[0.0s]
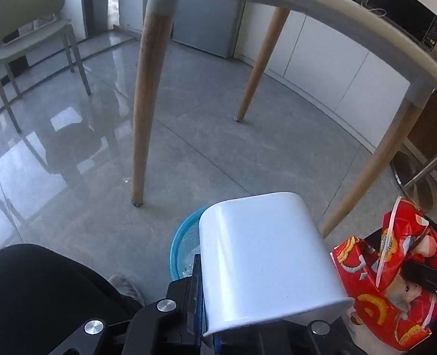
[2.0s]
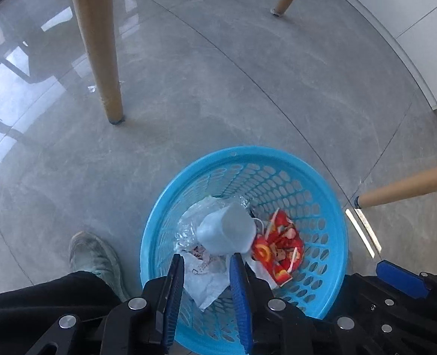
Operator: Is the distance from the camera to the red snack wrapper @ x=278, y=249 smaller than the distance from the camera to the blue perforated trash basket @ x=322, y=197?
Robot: nope
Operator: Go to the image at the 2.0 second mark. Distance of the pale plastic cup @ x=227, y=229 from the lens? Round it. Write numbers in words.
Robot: thirty-three centimetres
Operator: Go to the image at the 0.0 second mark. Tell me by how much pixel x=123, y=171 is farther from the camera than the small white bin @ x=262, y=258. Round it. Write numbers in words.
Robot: seventy-three centimetres
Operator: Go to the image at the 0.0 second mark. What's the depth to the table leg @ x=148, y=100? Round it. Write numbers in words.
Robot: forty-nine centimetres
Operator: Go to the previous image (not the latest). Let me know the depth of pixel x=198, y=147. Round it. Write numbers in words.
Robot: ninety-three centimetres
